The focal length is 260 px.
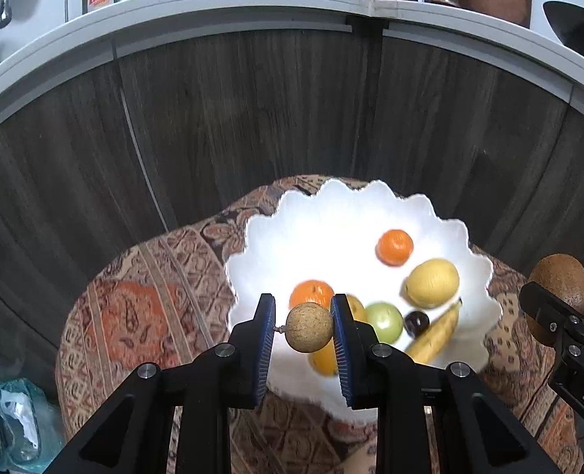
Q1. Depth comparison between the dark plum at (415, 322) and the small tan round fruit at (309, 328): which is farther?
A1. The dark plum.

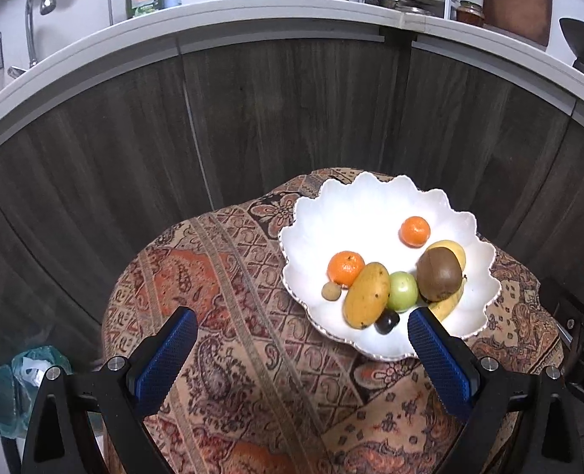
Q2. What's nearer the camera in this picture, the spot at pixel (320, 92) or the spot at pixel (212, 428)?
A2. The closer one is the spot at pixel (212, 428).

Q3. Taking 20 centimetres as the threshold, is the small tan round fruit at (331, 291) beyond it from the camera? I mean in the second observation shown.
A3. yes

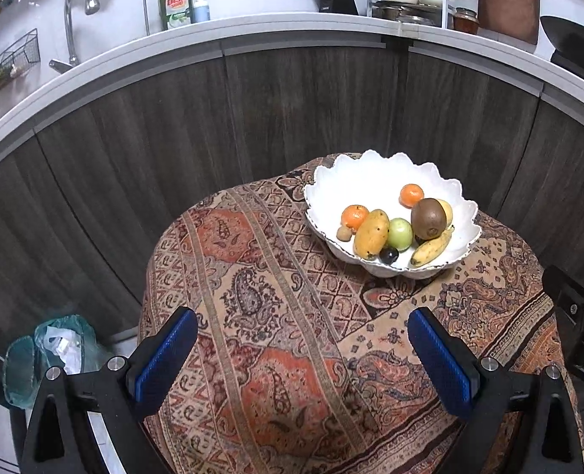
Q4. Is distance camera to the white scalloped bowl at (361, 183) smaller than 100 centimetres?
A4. yes

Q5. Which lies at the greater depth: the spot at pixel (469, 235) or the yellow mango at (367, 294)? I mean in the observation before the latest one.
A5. The spot at pixel (469, 235) is the more distant one.

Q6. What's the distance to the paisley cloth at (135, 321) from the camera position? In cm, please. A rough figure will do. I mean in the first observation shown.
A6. Around 26 centimetres.

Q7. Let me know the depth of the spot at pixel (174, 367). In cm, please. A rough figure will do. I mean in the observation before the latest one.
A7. About 8 centimetres.

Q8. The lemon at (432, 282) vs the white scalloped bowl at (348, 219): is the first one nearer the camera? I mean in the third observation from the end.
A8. yes

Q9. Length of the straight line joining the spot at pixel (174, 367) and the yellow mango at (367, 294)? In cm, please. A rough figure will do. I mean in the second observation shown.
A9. They're about 22 centimetres apart.

